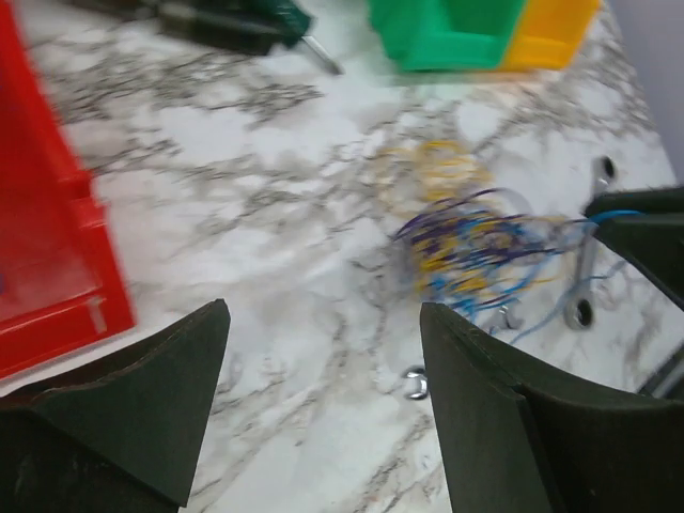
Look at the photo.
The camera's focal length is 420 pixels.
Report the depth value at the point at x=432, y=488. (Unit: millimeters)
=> Close to 306mm.
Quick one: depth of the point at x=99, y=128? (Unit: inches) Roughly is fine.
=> Roughly 10in.
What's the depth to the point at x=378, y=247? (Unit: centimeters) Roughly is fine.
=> Around 32cm.
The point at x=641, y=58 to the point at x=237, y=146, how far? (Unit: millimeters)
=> It comes to 654mm.
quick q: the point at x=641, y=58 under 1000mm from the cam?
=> yes
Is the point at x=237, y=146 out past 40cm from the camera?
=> no
